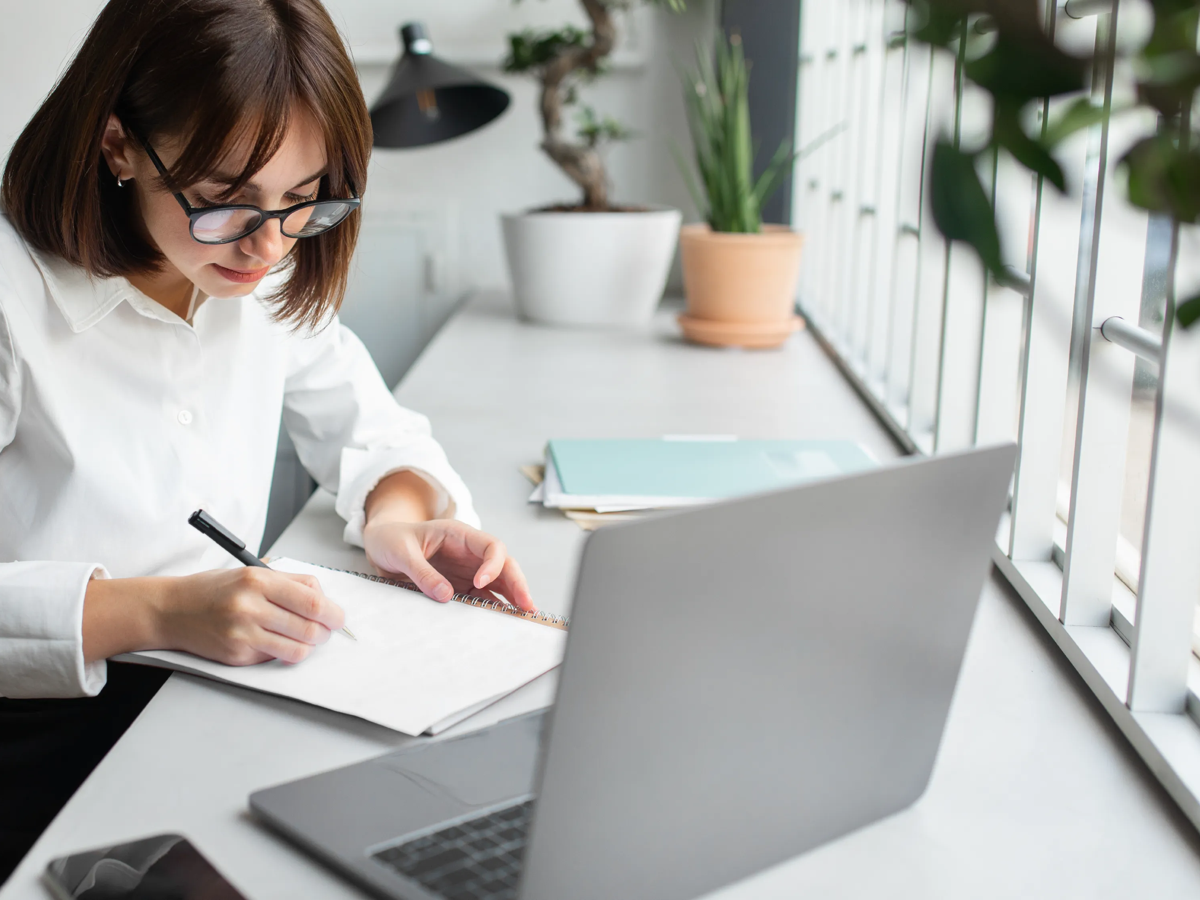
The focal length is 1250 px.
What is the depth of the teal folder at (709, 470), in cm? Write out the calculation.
Edge pixels: (546, 466), (876, 466)
Real size ≈ 37.7 cm
Size in the image = 876 - 546 = 330 px
Depth = focal length × real size / size in the image = 1250 × 37.7 / 330 = 142.8 cm
